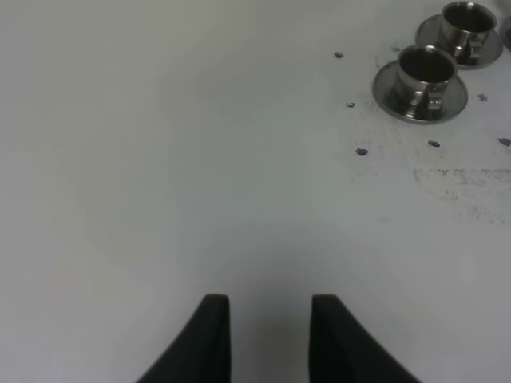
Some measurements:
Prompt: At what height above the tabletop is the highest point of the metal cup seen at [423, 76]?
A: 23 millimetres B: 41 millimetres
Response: B

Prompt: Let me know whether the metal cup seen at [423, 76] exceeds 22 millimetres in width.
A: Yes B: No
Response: A

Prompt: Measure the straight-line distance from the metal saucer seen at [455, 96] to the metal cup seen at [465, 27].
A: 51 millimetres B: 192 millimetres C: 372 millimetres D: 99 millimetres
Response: D

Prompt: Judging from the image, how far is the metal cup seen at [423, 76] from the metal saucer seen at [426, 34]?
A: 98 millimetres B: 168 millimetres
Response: A

